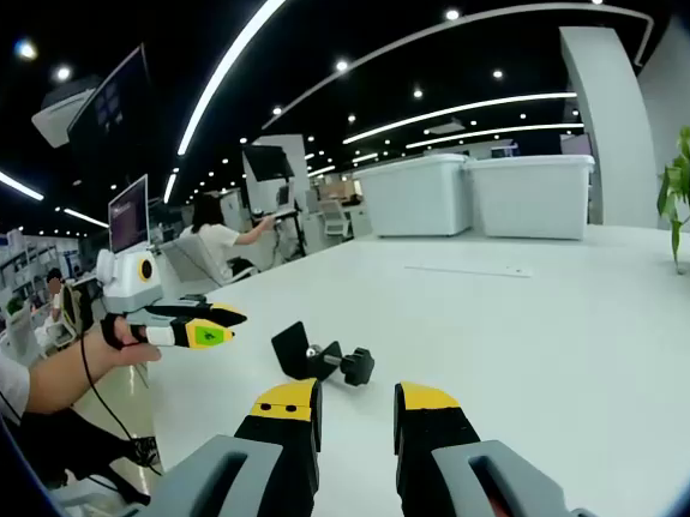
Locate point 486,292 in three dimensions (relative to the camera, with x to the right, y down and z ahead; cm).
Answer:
(24.2, 5.8, 38.3)

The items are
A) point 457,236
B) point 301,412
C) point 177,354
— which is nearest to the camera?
point 301,412

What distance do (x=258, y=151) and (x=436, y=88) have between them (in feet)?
12.15

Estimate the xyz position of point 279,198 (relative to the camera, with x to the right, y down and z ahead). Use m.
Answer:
(-0.590, -0.533, 2.160)

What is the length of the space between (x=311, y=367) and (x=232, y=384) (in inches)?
4.43

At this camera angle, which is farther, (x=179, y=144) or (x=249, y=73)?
(x=179, y=144)

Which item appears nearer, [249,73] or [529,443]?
[529,443]

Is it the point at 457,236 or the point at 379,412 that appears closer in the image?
the point at 379,412

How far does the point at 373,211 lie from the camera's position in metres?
1.00

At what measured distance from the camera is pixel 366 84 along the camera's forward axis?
140.51 inches

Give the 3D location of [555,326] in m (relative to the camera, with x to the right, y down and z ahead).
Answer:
(0.270, 0.089, 0.235)

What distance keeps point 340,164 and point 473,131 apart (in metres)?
3.05

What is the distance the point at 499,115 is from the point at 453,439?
235.16 inches

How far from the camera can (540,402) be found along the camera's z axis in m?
0.15

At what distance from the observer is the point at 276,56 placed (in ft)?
7.76

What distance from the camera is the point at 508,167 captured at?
0.57 m

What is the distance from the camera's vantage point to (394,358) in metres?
0.28

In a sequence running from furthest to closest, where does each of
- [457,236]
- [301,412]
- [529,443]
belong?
[457,236]
[529,443]
[301,412]

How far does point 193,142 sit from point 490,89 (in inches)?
222.69

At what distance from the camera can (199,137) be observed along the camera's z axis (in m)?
3.67

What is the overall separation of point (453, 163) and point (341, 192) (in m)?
3.59

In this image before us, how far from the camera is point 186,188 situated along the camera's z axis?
4.62 metres

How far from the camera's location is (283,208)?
7.046 ft
